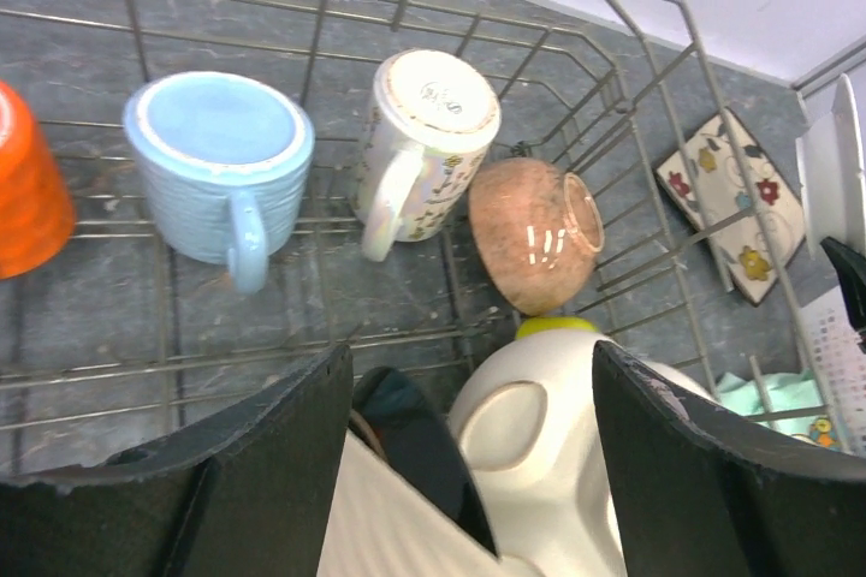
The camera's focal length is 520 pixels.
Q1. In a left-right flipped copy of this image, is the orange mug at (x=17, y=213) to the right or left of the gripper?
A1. right

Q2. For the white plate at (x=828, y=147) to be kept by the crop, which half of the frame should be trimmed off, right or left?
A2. left

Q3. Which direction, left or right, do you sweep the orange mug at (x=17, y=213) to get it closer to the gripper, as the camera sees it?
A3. right

